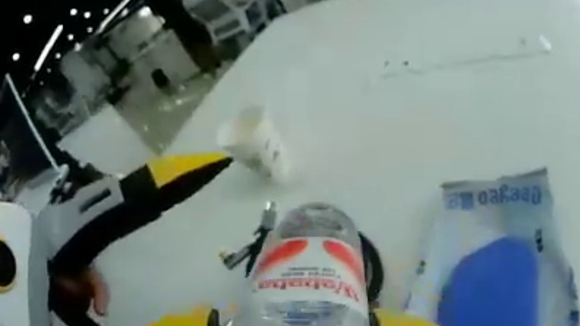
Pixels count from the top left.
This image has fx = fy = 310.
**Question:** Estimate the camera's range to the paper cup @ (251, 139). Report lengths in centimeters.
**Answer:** 34.3 centimeters

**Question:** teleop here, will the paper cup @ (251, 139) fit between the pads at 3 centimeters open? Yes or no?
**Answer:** no

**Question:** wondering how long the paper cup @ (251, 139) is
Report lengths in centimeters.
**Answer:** 9.6 centimeters

